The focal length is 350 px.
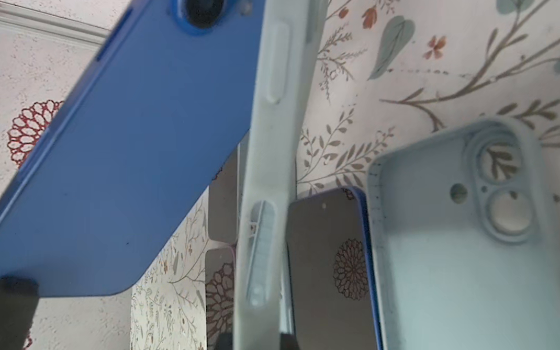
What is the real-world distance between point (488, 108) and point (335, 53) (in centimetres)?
10.3

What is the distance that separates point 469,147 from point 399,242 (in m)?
0.052

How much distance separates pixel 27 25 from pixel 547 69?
90.2 cm

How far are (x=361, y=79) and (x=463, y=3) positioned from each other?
6.2 centimetres

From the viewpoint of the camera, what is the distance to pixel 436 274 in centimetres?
15.8

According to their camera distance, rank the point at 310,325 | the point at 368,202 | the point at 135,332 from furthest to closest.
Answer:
the point at 135,332 → the point at 310,325 → the point at 368,202

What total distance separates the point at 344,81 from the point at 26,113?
0.750 m

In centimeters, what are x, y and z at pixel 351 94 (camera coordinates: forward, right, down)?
(20.8, 4.1, -4.5)

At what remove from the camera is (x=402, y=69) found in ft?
0.586

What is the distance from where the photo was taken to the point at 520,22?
0.135 meters

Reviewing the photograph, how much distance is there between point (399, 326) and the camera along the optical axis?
0.561 ft

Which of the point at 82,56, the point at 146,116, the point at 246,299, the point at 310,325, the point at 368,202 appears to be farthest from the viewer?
the point at 82,56

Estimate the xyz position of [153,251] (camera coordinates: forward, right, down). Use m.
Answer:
(0.158, -0.057, 0.032)

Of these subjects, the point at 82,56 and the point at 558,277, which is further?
the point at 82,56

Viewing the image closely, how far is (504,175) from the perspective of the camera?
137 millimetres

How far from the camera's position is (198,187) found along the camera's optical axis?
151 mm

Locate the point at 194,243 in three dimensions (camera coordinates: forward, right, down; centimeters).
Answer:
(41.4, -10.1, 7.4)

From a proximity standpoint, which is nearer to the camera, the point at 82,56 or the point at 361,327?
the point at 361,327

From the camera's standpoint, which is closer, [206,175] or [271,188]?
[271,188]

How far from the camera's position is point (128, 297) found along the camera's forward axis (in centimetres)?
74.6

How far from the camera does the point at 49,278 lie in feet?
0.417

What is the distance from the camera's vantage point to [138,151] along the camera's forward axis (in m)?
0.119

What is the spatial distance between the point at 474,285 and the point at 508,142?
0.053m
